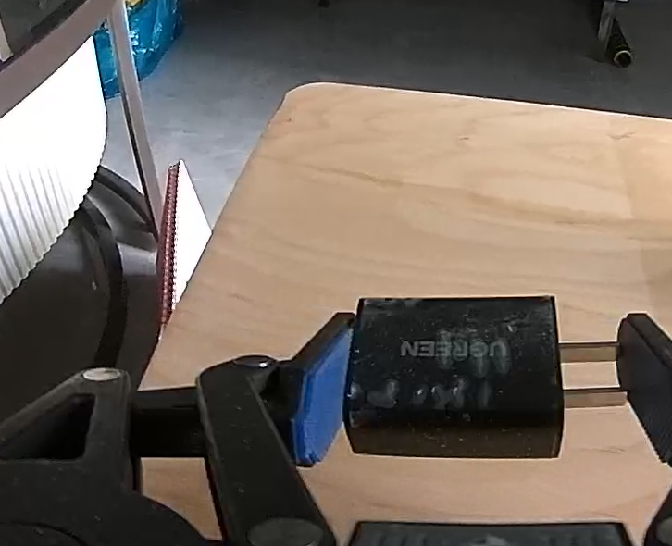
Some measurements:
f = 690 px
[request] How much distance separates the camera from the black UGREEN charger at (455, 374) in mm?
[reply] 132
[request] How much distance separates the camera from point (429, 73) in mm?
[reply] 1202
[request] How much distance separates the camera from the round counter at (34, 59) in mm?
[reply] 409
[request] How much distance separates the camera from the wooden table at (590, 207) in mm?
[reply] 361
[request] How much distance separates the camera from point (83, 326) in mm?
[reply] 782
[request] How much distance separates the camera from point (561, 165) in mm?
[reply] 389
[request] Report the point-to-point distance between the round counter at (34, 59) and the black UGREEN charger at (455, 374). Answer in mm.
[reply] 387
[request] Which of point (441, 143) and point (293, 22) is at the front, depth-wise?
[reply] point (441, 143)
